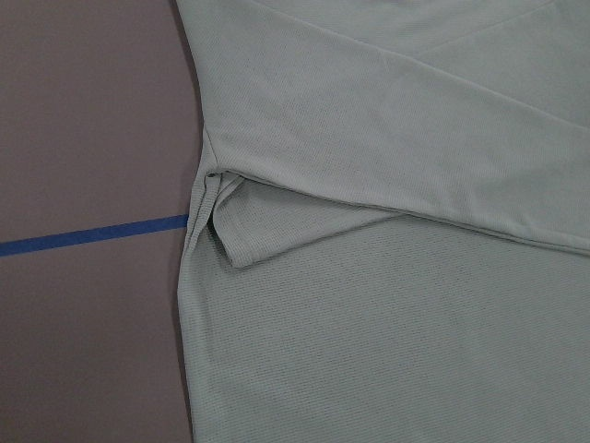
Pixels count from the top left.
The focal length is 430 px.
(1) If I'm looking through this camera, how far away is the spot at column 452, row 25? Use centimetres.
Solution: Its depth is about 44.0 centimetres.
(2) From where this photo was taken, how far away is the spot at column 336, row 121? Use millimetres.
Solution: Estimated at 375 millimetres.
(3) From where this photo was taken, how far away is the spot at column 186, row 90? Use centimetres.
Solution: Roughly 36.3 centimetres from the viewpoint.
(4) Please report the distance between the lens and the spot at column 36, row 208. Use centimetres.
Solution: 31.1 centimetres from the camera.
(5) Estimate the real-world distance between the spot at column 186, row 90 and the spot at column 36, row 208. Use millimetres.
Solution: Just about 149 millimetres.
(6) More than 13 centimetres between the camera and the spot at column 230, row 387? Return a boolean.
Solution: True
